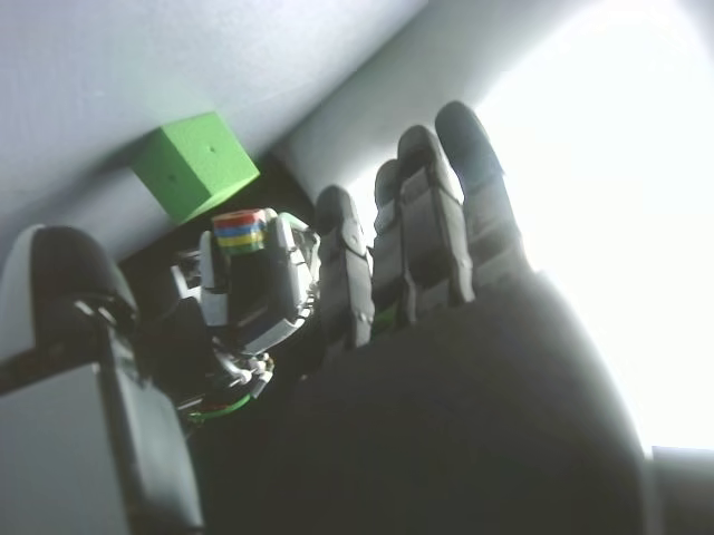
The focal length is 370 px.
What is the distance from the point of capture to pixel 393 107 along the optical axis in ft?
1.878

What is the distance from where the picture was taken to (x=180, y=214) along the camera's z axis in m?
0.307

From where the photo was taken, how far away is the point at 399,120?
580 millimetres

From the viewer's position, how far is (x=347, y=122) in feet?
2.018

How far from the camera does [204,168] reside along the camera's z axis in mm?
285

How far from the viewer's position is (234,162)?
31.3 cm
